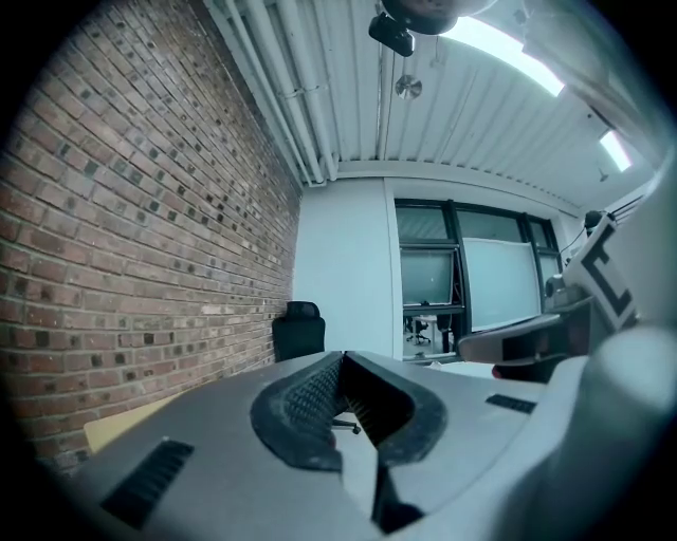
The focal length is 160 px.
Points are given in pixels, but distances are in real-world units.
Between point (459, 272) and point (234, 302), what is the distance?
2411 millimetres

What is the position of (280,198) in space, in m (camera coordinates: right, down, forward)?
(-0.573, -0.708, 1.390)

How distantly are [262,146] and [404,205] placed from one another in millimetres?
1945

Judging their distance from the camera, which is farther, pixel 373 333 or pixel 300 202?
pixel 300 202

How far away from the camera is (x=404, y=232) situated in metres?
2.105

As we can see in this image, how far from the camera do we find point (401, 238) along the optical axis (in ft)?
6.664

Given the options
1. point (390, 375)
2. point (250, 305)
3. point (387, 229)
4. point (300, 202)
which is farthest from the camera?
point (300, 202)

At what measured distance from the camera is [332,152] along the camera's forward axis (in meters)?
1.742

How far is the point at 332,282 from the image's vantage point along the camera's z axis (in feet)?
5.433

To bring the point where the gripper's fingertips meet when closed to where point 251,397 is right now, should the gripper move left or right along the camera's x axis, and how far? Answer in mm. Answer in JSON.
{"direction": "left", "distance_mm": 45}

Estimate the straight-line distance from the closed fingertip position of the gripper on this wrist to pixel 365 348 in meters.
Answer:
1.549

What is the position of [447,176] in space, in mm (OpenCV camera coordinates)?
(1420, -1269, 1702)

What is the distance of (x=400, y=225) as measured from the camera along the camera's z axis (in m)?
2.131

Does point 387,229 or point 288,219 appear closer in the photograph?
point 288,219

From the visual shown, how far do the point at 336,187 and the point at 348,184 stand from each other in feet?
0.517

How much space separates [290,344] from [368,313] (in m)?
0.792

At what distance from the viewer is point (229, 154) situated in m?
0.690

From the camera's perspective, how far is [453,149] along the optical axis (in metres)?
1.472

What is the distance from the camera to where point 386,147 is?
1623 mm

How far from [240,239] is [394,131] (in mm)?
1898

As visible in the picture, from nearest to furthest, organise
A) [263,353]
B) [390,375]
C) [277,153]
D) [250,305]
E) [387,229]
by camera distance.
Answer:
[390,375] → [250,305] → [263,353] → [277,153] → [387,229]

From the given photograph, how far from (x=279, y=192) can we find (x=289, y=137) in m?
0.516

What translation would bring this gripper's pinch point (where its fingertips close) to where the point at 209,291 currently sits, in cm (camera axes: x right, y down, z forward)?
(-65.5, 4.1, 54.7)

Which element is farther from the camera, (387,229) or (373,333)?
(387,229)

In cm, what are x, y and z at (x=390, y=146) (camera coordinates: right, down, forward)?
(60.6, -153.6, 160.0)

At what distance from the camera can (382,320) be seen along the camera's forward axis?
1519 mm

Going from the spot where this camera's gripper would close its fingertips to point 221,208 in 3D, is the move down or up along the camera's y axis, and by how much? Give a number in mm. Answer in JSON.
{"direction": "up", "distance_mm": 398}
